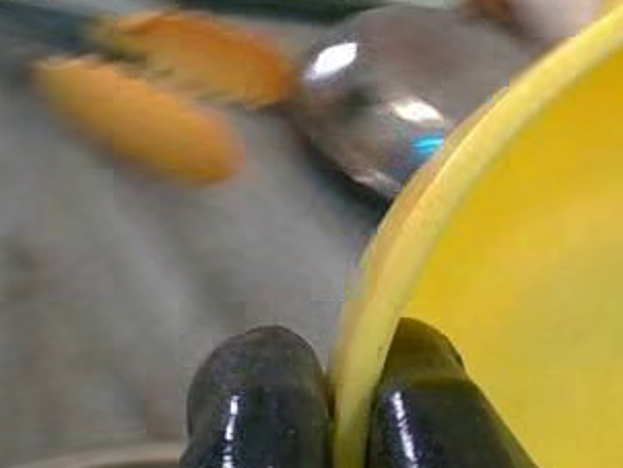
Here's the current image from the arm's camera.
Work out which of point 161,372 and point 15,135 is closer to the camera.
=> Point 161,372
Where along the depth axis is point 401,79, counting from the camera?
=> 36.3 cm
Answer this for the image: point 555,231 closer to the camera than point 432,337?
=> No
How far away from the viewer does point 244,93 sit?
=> 38.8 cm
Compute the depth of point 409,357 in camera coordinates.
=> 7.8 cm
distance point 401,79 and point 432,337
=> 29.4 cm
